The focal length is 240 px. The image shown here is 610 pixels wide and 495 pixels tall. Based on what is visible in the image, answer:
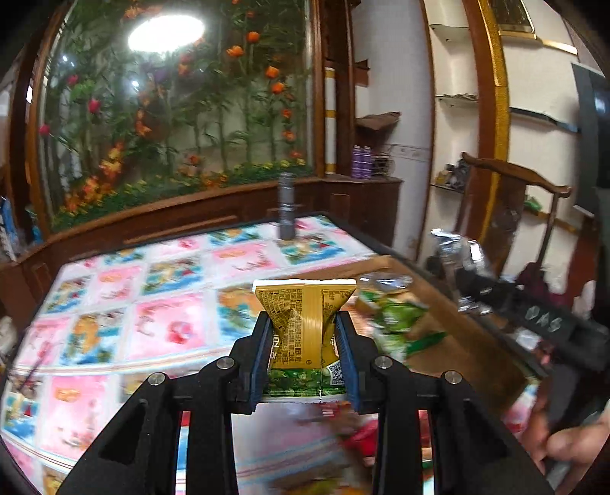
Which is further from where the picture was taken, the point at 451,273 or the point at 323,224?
the point at 323,224

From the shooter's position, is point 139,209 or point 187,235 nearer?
point 187,235

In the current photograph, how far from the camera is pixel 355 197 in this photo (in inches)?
57.66

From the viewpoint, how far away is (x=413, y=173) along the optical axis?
4.784 ft

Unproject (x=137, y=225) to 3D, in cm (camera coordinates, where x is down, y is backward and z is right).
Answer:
(-16.7, -100.9, -88.6)

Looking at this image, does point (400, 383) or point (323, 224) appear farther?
point (323, 224)

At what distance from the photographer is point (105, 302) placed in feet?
1.034

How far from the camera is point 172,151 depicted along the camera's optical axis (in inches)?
41.05

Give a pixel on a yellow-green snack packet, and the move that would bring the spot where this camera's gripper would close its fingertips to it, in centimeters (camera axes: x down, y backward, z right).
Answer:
(305, 324), offset (-0.3, 2.5, 0.1)

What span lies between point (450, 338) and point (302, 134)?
4.682 feet

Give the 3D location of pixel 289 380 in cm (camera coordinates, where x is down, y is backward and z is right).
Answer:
(5.5, -9.4, -0.7)

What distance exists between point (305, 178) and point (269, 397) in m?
1.432

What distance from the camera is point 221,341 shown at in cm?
26.8

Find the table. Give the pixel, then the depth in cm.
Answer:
(114,305), 31.1 cm

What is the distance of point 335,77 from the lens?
4.269 feet

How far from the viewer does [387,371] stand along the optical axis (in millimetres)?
70

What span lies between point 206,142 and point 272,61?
2.126ft

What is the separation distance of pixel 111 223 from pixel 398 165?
6.244 feet

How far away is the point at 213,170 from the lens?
1194mm
